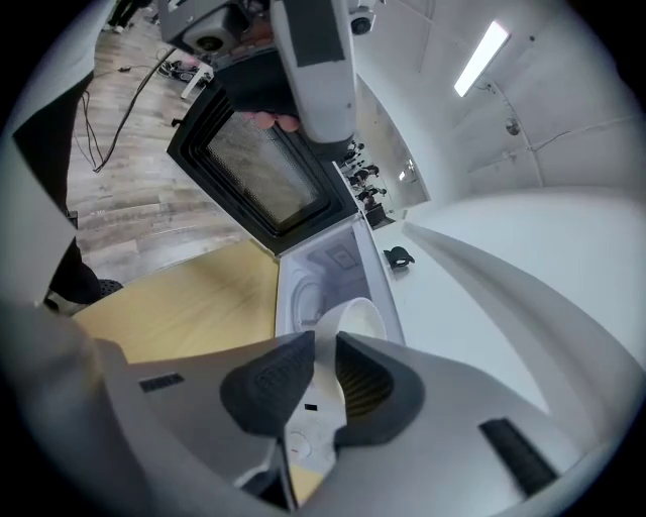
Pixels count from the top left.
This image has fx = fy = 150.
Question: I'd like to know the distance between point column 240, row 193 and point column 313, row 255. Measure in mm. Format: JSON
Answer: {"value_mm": 234}

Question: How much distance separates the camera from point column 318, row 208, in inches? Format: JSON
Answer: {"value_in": 12.1}

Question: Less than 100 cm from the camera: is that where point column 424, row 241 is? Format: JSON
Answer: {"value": false}

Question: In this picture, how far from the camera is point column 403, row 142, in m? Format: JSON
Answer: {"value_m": 2.358}

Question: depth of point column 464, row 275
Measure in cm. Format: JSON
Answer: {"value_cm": 75.3}

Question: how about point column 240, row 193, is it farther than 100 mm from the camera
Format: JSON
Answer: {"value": true}

